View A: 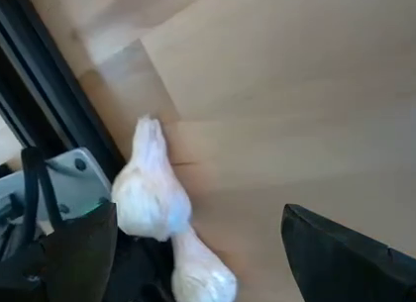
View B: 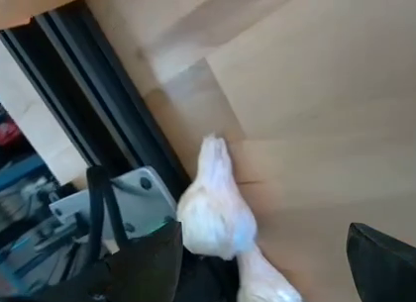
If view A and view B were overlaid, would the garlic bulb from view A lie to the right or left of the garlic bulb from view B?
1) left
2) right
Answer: 1
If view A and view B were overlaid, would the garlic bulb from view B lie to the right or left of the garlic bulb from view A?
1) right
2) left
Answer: 1
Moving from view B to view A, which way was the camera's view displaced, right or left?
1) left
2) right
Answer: 2
